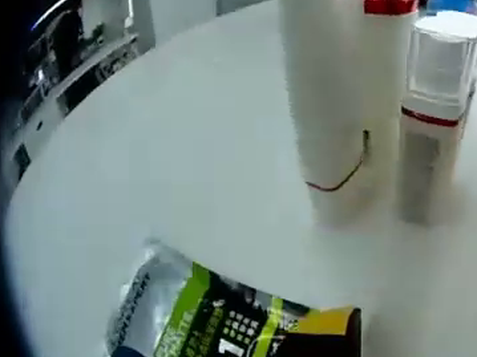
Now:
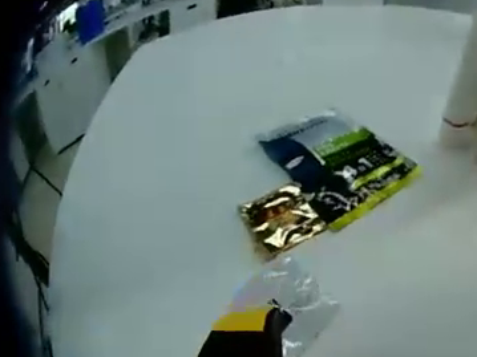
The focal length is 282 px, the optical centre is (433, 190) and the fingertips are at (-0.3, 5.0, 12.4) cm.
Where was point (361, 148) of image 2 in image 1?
[211, 315]
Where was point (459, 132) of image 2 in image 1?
[342, 192]
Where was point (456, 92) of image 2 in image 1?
[305, 125]
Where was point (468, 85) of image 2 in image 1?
[321, 101]
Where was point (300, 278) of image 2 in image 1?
out of view
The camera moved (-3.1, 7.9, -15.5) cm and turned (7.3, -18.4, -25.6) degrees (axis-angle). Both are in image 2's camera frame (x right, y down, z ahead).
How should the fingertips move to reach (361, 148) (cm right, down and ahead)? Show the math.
Match in image 1: (211, 315)
Lens distortion: large, but it has little effect on this depth
Corrected for the turn = (211, 315) rotated by (-7.3, 18.4, 25.6) degrees = (292, 254)
Disparity in y = 254 − 148 = 106 px
Pixels from centre = 254 − 190 = 64 px
Depth = (focal length × move down − pixels from centre × move ahead) ÷ disparity = (282 × 7.9 − 64 × (-15.5)) ÷ 106 = (2227.8 − (-992)) ÷ 106 = 3219.8 ÷ 106 = 30.4 cm
Right of the camera ≈ -8.0 cm
Down from the camera ≈ -4.8 cm
From the fingertips = (right, down, depth) − fingertips = (-8.0, -4.8, 30.4) − (-0.3, 5.0, 12.4) = (-7.7, -9.8, 18.0) cm
Between the fingers? no
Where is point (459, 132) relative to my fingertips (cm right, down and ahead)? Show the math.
Match in image 1: (342, 192)
Lens distortion: small
Corrected for the turn = (342, 192) rotated by (-7.3, 18.4, 25.6) degrees = (433, 208)
Disparity in y = 208 − 132 = 76 px
Pixels from centre = 208 − 190 = 18 px
Depth = (focal length × move down − pixels from centre × move ahead) ÷ disparity = (282 × 7.9 − 18 × (-15.5)) ÷ 76 = (2227.8 − (-279)) ÷ 76 = 2506.8 ÷ 76 = 33.0 cm
Right of the camera ≈ 3.0 cm
Down from the camera ≈ -7.0 cm
From the fingertips = (right, down, depth) − fingertips = (3.0, -7.0, 33.0) − (-0.3, 5.0, 12.4) = (3.3, -12.0, 20.6) cm
Between the fingers? no
